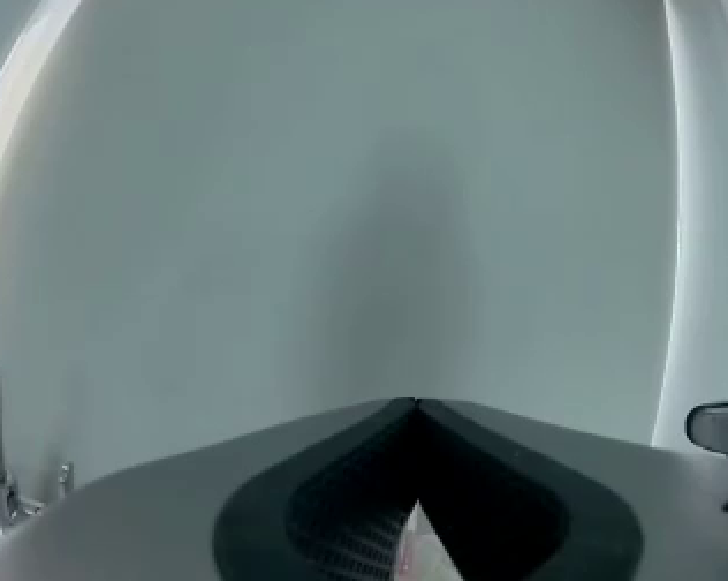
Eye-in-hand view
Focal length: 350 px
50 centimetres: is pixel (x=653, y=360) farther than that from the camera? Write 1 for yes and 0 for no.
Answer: 1
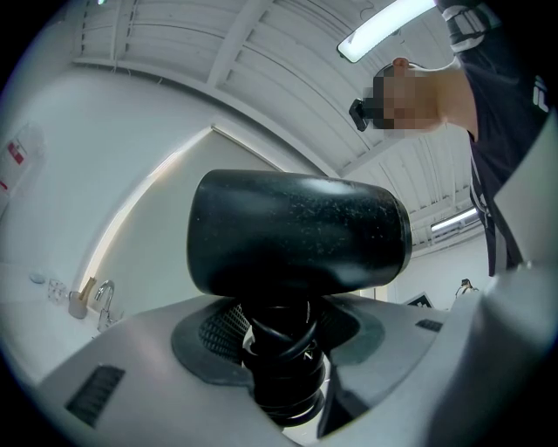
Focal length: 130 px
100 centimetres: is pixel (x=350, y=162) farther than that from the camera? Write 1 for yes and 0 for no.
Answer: 1
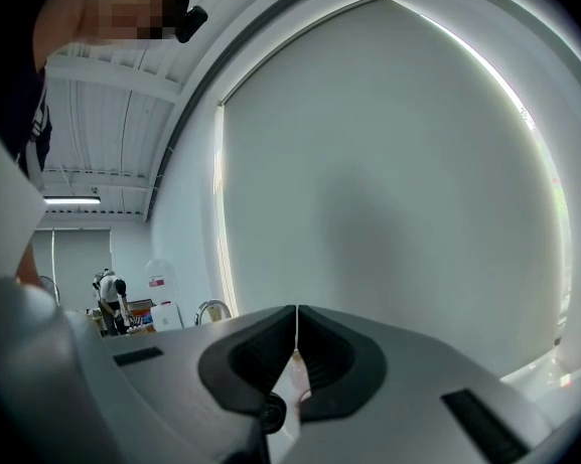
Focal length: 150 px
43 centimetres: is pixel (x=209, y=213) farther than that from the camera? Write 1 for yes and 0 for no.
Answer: 1
